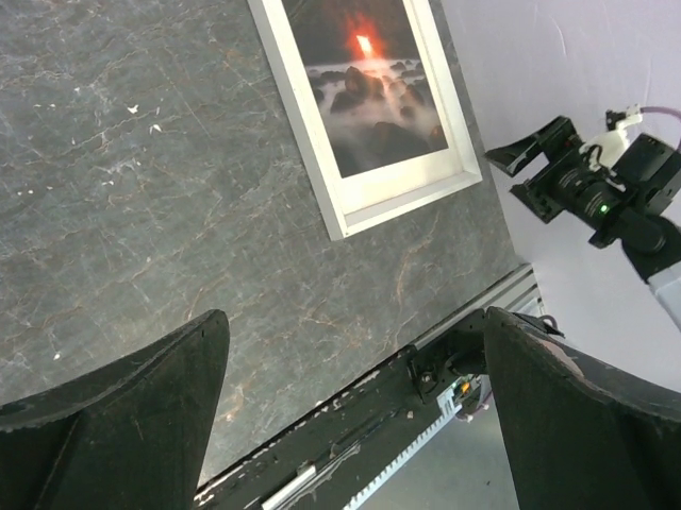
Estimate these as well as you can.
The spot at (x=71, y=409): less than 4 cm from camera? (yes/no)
no

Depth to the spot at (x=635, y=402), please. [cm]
Maybe 6.9 cm.

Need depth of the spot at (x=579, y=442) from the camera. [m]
The camera is 0.080 m from the spot at (x=579, y=442).

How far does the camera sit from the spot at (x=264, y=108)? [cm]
Maybe 53.0 cm.

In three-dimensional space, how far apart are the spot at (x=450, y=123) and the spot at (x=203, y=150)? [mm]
Straight line: 453 mm.

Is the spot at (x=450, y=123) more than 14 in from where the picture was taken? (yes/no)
yes

